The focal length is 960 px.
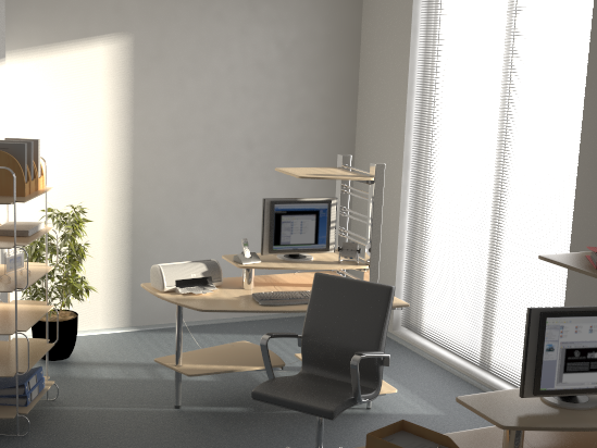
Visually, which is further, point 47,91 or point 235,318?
point 235,318

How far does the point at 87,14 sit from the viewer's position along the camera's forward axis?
23.4 feet

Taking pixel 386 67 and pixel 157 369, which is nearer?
pixel 157 369

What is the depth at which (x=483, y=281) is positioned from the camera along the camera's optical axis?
6767mm

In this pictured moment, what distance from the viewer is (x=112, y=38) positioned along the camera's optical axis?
7.25 metres

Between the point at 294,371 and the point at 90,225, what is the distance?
1954 mm

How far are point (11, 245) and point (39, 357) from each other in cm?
80

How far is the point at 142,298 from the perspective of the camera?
7.72m

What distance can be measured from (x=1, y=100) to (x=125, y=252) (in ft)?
6.04

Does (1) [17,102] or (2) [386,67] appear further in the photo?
(2) [386,67]

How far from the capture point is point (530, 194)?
628 cm

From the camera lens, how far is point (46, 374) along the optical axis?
21.8ft

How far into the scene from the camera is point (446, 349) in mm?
7222

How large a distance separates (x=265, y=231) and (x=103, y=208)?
5.68 ft

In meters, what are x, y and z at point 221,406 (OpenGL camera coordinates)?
(-0.50, -1.17, -6.19)

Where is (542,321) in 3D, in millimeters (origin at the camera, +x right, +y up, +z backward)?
(970, -388, -3829)

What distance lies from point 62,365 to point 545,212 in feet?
11.5

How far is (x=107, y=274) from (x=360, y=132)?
2.42 meters

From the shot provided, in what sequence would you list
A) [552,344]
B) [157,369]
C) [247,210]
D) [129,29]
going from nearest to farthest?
1. [552,344]
2. [157,369]
3. [129,29]
4. [247,210]

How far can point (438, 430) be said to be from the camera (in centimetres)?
594

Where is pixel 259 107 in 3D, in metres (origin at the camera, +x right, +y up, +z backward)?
(-0.32, 0.95, -7.84)

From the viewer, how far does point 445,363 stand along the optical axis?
712 cm

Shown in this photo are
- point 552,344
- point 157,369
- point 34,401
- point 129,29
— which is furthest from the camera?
point 129,29
